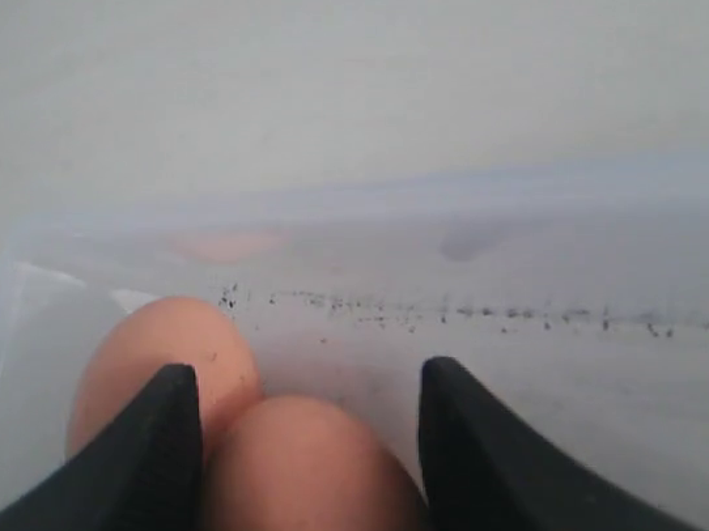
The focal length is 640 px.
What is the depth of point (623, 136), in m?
0.131
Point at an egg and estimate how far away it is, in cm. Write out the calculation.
Pixel: (306, 492)
Endpoints: (203, 483), (414, 483)
Size in the image = 414 - 203 = 211 px
Real size: about 3.5 cm
Depth = focal length * real size / size in the image = 640 * 3.5 / 211 = 10.6 cm
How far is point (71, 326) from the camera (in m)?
0.236
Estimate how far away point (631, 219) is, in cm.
12.5
